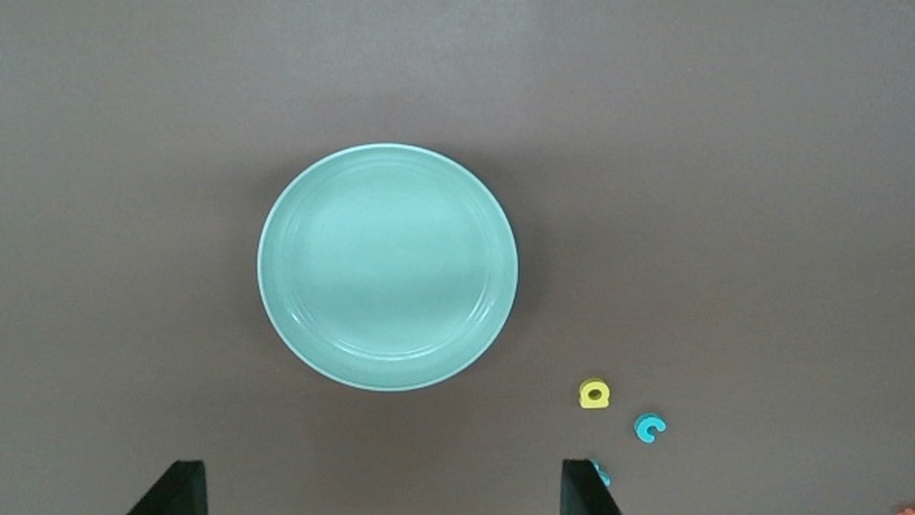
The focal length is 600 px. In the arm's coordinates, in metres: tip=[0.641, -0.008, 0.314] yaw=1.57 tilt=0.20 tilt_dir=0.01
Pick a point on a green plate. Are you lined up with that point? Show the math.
Green plate: pixel (390, 261)
Spot straight below the gripper: (408, 209)
Offset right in the image ≈ -0.016 m
Offset up in the image ≈ -0.042 m
Image right, in the arm's axes = (cos(yaw), sin(yaw)) = (cos(1.57), sin(1.57)) = (0.001, 1.000)
Image up, in the arm's axes = (-sin(yaw), cos(yaw)) = (-1.000, 0.001)
Move = offset right × image right + offset up × image up = -0.016 × (0.001, 1.000) + (-0.042) × (-1.000, 0.001) = (0.042, -0.016) m
Goal = tip + move = (0.641, -0.008) + (0.042, -0.016) = (0.683, -0.024) m
Length of the move = √(0.042² + (-0.016)²) = 0.045 m
Lined up (within 0.02 m)? 0.045 ≥ 0.02, so no
